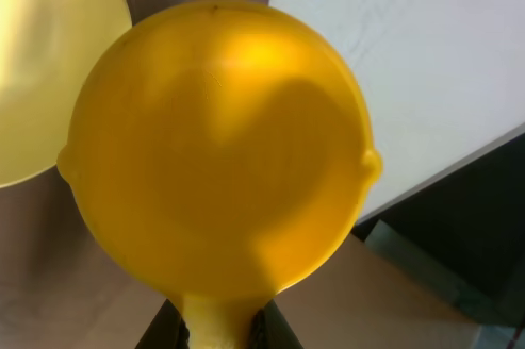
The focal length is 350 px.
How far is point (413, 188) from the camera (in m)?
0.62
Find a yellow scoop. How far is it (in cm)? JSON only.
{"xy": [219, 165], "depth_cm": 10.0}
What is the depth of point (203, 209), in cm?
10.0
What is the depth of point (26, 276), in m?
0.44
